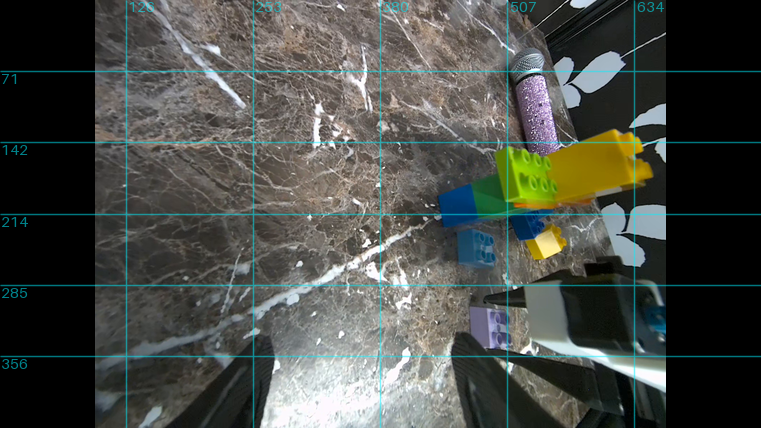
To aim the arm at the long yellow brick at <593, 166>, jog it 14.7 cm right and 4.2 cm up.
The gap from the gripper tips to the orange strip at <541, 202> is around 15.4 cm.
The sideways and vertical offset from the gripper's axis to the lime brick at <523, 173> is 10.3 cm right and 3.8 cm up.
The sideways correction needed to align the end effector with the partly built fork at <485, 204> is 10.9 cm right.
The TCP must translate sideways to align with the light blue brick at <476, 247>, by 11.6 cm right.
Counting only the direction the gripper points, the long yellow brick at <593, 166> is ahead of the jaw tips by 8.3 cm.
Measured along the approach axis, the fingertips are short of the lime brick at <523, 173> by 8.1 cm.
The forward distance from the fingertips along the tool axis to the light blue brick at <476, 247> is 13.2 cm.
